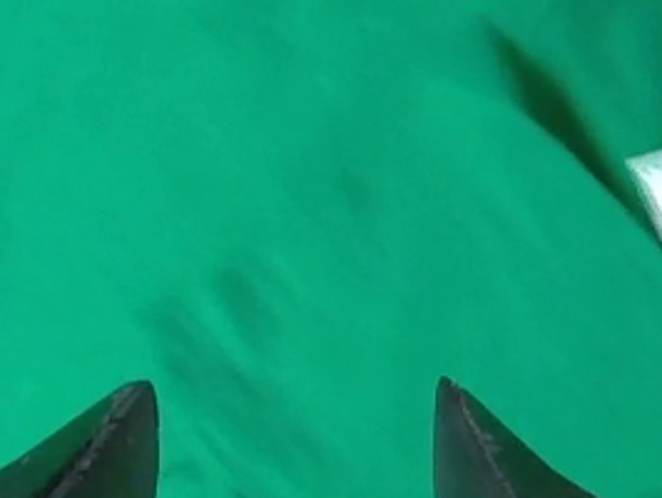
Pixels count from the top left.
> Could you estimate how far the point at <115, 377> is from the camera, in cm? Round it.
The point at <115, 377> sits about 36 cm away.
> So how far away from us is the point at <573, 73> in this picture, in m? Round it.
0.25 m, roughly.
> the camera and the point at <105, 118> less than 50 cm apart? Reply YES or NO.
YES
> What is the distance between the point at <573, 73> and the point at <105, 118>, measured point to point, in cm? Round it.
16 cm
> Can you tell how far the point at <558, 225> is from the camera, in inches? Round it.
Approximately 10 in.
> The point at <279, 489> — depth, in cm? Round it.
Its depth is about 33 cm.
